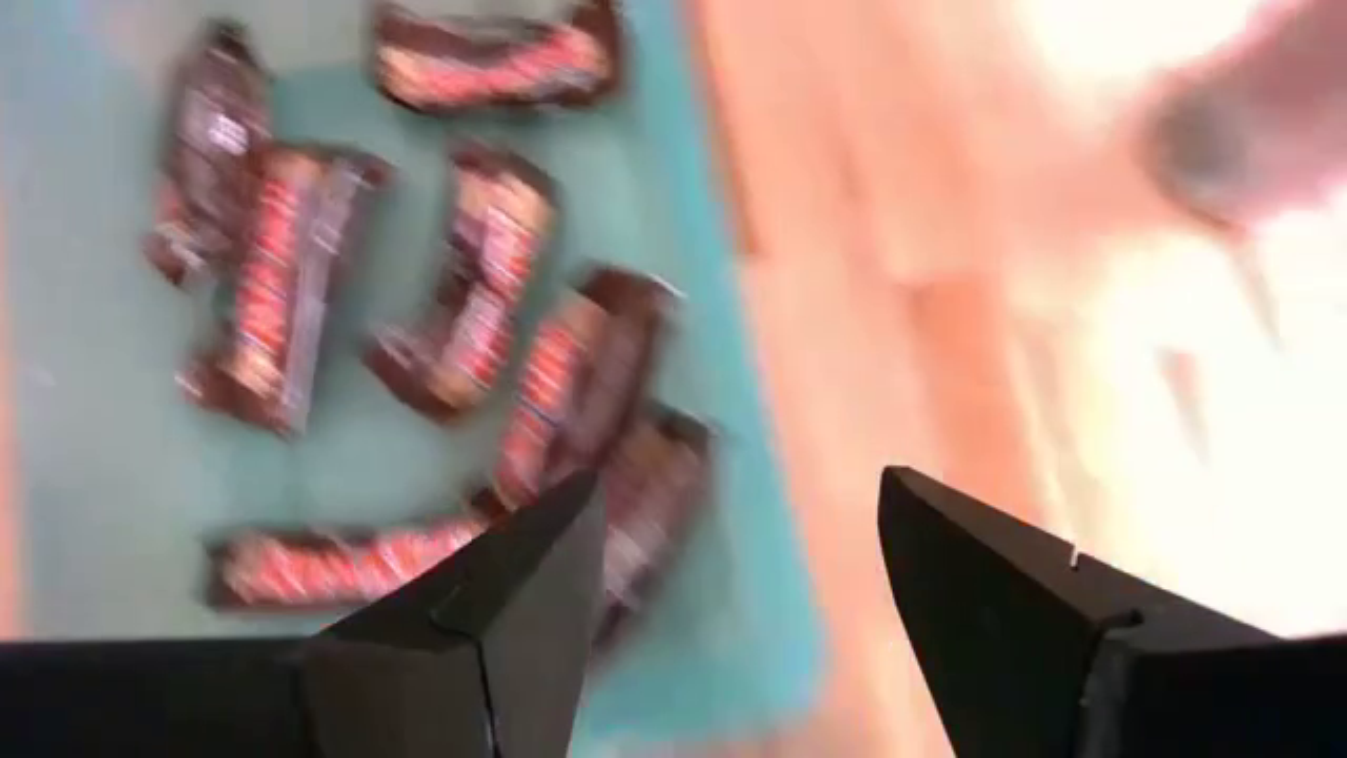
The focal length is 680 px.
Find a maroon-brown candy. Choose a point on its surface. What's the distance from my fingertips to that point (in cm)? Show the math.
Where the fingertips would meet: pixel (753, 494), depth ≈ 10.9 cm
Maroon-brown candy: pixel (436, 361), depth ≈ 21.6 cm
Ahead = object depth - fingertip depth = 21.6 - 10.9 = 10.7 cm
Right of the fingertips ≈ -9.0 cm
Down from the fingertips ≈ -2.4 cm
Distance = sqrt(ahead^2 + right^2 + down^2) = sqrt(10.7^2 + (-9.0)^2 + (-2.4)^2) = 14.2 cm
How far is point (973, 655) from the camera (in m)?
0.078
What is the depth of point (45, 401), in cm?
23.1
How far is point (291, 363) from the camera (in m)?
0.223
